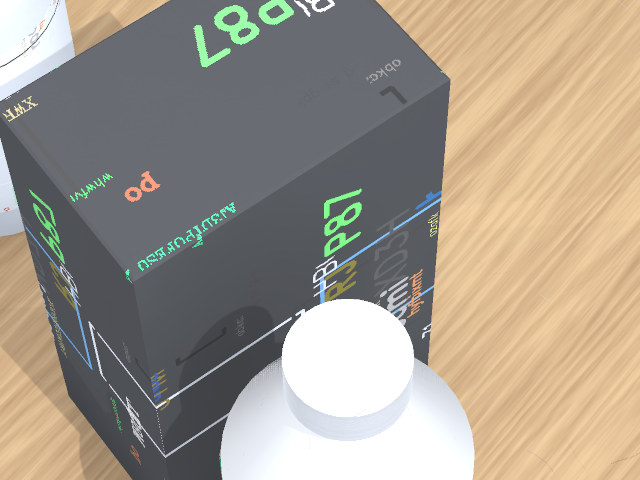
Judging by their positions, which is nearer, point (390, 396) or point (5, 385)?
point (390, 396)

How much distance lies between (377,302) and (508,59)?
16.1 cm

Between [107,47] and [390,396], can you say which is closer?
[390,396]

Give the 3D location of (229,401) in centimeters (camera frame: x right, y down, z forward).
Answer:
(-2.5, 4.5, 57.2)

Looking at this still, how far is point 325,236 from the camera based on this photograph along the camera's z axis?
20.99 inches

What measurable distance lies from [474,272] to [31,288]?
145 mm

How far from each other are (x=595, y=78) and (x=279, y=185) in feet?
0.801

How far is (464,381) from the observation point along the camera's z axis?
2.149 feet

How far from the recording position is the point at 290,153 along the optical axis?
1.644 ft

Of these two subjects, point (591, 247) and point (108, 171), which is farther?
point (591, 247)

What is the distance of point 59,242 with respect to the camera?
0.532 m

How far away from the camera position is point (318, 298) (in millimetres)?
559

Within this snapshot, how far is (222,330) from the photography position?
0.535 metres

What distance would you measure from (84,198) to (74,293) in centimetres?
6.3

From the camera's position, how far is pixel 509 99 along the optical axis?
27.91 inches

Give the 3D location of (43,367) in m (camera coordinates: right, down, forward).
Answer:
(-0.089, 0.041, 0.659)

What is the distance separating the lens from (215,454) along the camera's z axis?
59.3cm

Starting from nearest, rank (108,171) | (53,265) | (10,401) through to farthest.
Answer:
1. (108,171)
2. (53,265)
3. (10,401)

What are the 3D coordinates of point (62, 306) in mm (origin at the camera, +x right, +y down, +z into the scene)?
(-72, 19, 577)

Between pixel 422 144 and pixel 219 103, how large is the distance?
0.184ft

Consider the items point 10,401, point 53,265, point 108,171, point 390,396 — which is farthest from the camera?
point 10,401

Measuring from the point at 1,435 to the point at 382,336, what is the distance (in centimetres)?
21.6

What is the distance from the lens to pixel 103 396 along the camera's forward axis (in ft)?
1.972
